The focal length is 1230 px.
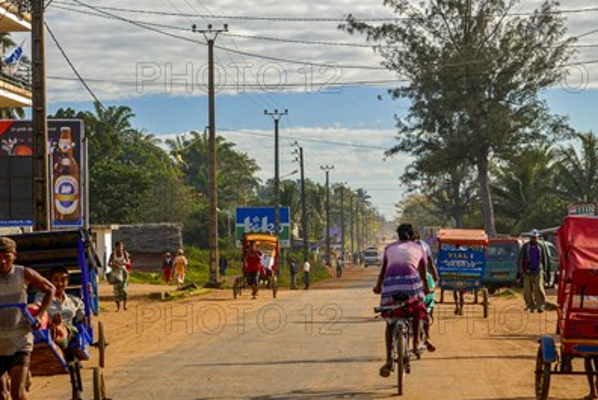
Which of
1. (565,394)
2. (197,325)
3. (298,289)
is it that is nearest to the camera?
(565,394)

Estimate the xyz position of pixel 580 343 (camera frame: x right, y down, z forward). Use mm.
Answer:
(2981, 1518, 12971)

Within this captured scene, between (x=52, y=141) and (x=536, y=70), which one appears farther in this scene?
(x=536, y=70)

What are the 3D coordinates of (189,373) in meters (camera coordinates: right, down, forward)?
(-1.46, 2.31, 16.23)

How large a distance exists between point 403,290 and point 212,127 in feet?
115

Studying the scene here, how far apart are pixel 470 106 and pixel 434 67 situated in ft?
8.14

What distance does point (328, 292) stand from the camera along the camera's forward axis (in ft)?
161

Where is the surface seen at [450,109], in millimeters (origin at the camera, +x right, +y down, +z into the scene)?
(7115, -4244, 57765)

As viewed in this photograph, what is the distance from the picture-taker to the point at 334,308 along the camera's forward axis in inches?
1306

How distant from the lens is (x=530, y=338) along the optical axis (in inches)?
860

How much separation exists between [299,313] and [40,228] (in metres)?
8.99

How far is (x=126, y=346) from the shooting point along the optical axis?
21235 millimetres

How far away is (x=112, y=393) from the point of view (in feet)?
47.4

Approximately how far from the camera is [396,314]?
14158mm

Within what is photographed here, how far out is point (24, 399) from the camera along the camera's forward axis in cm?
1068

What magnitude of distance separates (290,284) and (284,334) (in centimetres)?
3628

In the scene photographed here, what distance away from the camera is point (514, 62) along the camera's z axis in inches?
2253

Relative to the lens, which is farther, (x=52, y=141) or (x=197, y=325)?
(x=52, y=141)

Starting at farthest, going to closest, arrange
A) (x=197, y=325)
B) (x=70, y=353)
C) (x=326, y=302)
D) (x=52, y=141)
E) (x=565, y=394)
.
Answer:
(x=52, y=141)
(x=326, y=302)
(x=197, y=325)
(x=565, y=394)
(x=70, y=353)

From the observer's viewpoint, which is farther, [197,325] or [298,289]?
[298,289]

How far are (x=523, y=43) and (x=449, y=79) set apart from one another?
3.84 meters

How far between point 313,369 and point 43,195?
29.4 ft

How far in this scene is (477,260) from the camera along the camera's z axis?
2988 cm
